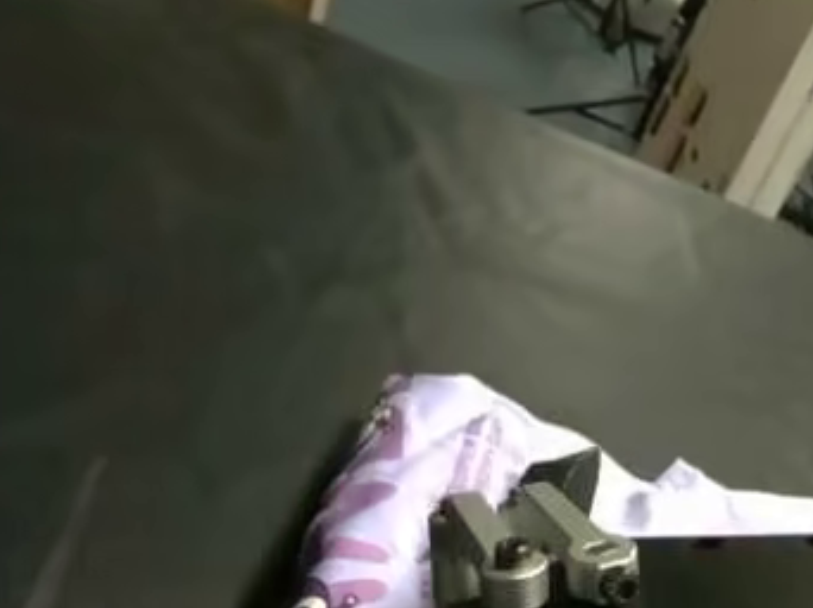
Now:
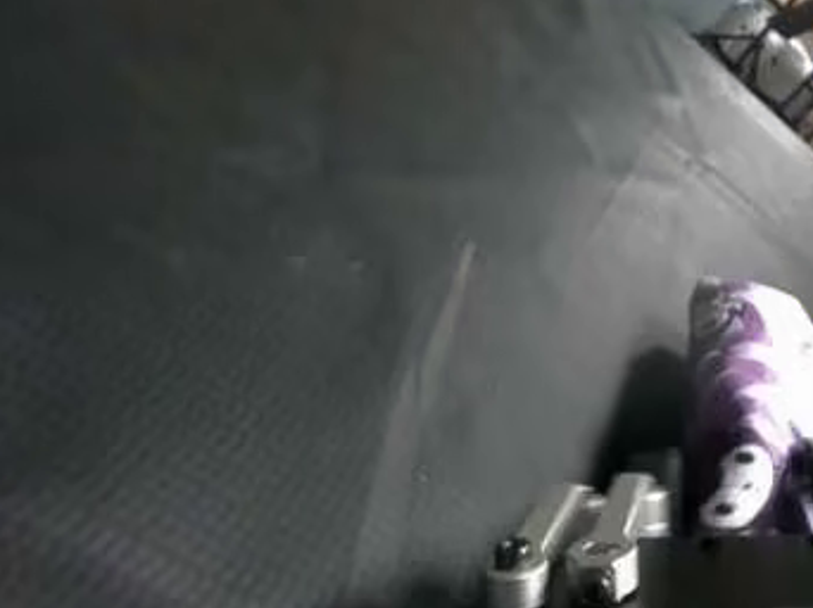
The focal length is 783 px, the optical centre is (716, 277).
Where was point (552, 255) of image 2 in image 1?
[225, 423]
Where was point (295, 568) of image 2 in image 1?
out of view
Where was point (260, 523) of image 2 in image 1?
out of view
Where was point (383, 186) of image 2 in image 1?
out of view
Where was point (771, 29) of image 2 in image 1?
out of view
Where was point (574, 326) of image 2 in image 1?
[251, 493]
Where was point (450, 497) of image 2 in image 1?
out of view
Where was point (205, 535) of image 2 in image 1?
out of view
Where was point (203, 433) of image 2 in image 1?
out of view
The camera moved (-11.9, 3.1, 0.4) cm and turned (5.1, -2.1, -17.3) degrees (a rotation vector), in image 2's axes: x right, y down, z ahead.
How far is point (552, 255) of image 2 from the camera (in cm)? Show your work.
Match in image 1: (225, 423)
Lens distortion: small
Without the rotation = (225, 423) rotated by (-5.1, 2.1, 17.3) degrees = (227, 343)
Shift in x = 227 − 552 = -325 px
Pixels from centre = 227 − 716 = -489 px
Depth = (focal length × move right − pixels from centre × move ahead) ÷ shift = (783 × (-11.9) − (-489) × 0.4) ÷ (-325) = (-9317.7 − (-195.6)) ÷ (-325) = -9122.1 ÷ (-325) = 28.1 cm
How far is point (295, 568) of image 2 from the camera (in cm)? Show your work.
Match in image 1: out of view, so can't triangulate
Estimated depth ≈ 14.7 cm
